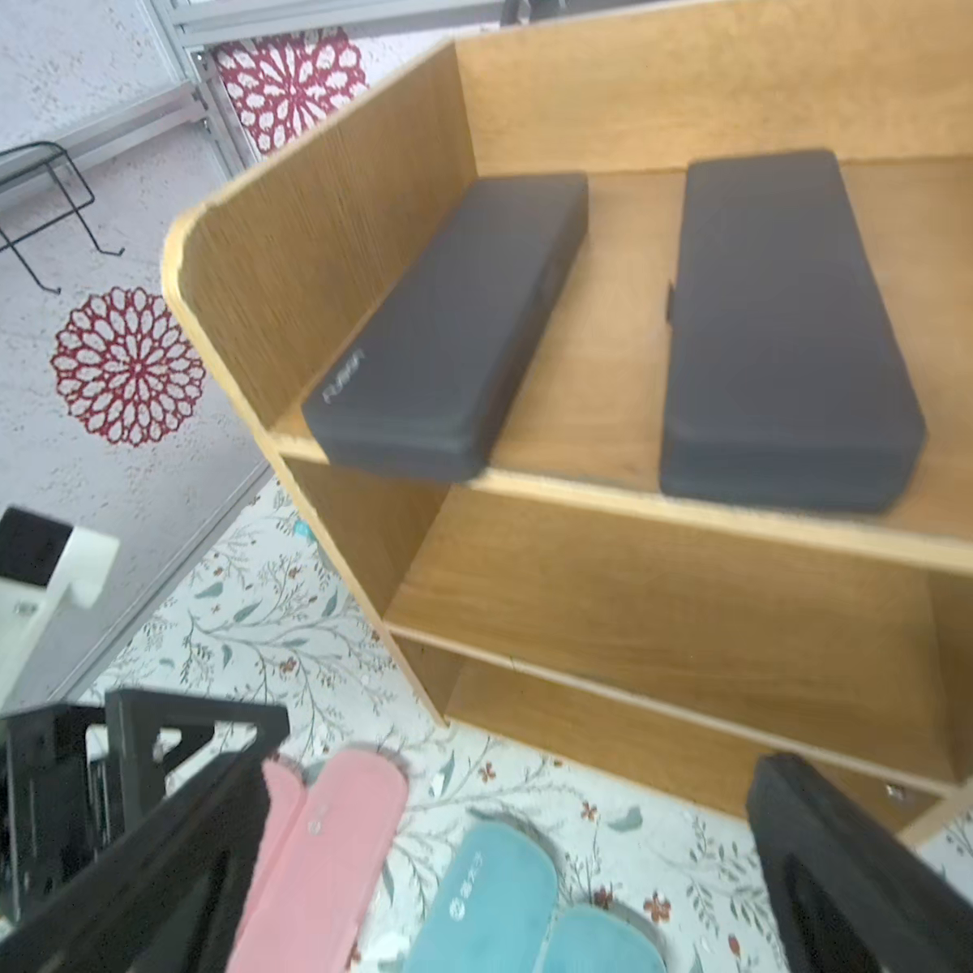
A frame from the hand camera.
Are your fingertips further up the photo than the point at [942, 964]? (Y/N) Y.
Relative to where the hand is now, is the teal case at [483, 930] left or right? Left, I think.
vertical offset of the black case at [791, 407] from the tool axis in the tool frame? The TCP, moving up or down in the end effector's frame to center on the black case at [791, 407], needs to go 35 mm up.
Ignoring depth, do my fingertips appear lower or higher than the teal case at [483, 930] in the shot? The fingertips are higher in the shot.
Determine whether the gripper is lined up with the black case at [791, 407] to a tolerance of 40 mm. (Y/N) N
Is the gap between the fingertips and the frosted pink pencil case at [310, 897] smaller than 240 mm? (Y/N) N
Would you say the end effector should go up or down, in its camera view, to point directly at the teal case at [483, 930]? It has to go down to point at the teal case at [483, 930].
